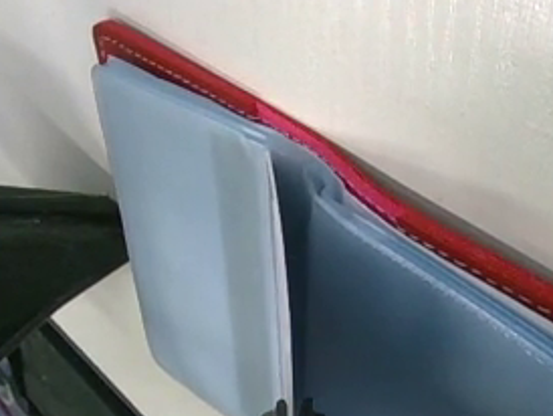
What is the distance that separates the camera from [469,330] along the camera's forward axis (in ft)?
0.384

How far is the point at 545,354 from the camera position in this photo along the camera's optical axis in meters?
0.106

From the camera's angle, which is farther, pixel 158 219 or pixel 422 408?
pixel 158 219

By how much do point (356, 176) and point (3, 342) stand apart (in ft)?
0.447

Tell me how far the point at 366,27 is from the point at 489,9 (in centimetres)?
2.4

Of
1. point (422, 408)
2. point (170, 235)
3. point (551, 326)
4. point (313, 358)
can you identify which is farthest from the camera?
point (170, 235)

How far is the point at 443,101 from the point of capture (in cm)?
11.8

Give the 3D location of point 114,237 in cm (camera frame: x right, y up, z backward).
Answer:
(-4.5, -0.9, -22.3)

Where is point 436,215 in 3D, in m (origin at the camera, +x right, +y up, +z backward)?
(0.026, -0.001, -0.128)

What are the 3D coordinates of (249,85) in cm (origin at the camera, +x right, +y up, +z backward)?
(-0.5, 2.3, -15.8)

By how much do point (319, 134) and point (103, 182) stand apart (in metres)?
0.114

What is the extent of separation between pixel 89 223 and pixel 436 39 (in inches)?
5.21

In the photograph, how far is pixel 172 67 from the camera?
0.173 m

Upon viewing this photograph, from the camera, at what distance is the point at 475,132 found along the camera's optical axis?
0.115 m

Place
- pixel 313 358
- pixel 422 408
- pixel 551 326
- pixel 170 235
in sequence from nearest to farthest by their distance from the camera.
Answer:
1. pixel 551 326
2. pixel 422 408
3. pixel 313 358
4. pixel 170 235

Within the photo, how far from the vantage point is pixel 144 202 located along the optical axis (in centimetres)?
18.9

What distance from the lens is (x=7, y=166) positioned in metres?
0.318

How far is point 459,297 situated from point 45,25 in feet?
0.511

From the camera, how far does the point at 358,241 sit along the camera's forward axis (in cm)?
13.3

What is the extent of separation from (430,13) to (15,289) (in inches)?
5.96

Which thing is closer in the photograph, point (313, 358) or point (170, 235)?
point (313, 358)

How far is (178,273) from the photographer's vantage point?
0.190m

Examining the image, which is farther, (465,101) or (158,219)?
(158,219)
